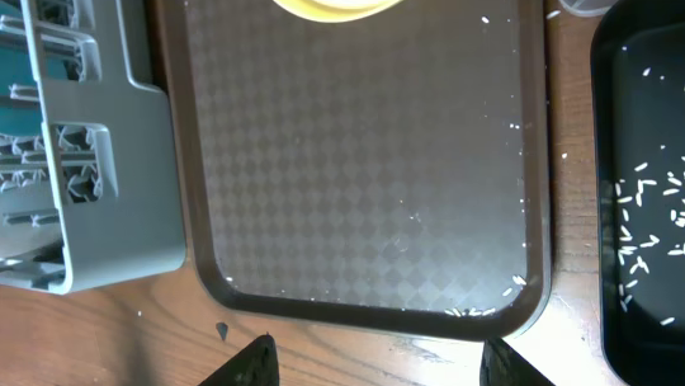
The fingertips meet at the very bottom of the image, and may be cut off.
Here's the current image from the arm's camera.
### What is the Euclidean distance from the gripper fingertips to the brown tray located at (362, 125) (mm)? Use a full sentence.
The brown tray located at (362, 125) lies roughly 216 millimeters from the fingertips.

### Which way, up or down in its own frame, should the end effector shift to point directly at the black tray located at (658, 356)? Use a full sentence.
To aim directly at the black tray located at (658, 356), the end effector must shift, in its own frame, down.

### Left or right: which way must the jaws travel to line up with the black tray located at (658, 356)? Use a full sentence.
Relative to the end effector, the black tray located at (658, 356) falls on the right.

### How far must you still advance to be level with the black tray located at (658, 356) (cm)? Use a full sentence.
The forward distance from the fingertips along the tool axis to the black tray located at (658, 356) is 9.9 centimeters.

